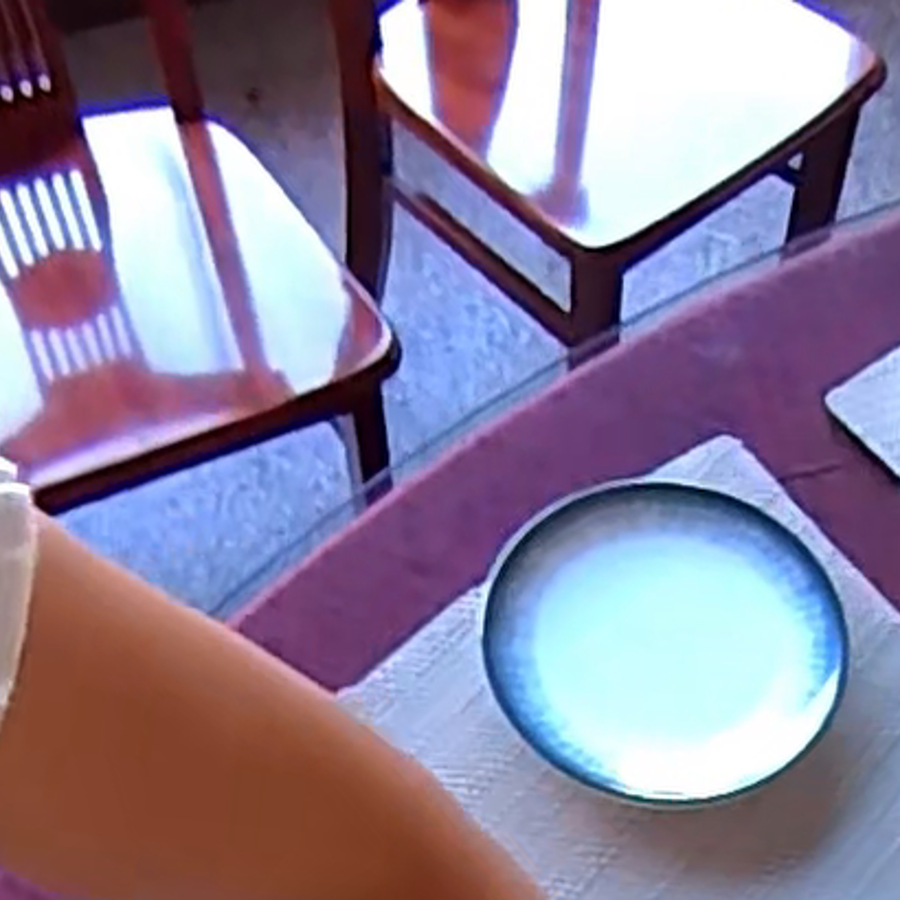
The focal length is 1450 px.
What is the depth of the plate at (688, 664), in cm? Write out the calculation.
Opposite edges: (481, 650), (850, 650)
True size ≈ 18.4 cm
Size in the image = 850 - 481 = 369 px
Distance from the camera = focal length · true size / size in the image = 1450 · 18.4 / 369 = 72.3 cm
